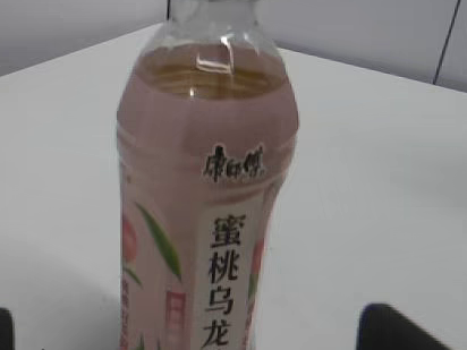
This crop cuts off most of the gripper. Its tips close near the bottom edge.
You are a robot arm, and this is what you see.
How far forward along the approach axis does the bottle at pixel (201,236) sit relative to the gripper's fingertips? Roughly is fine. Approx. 3 in.
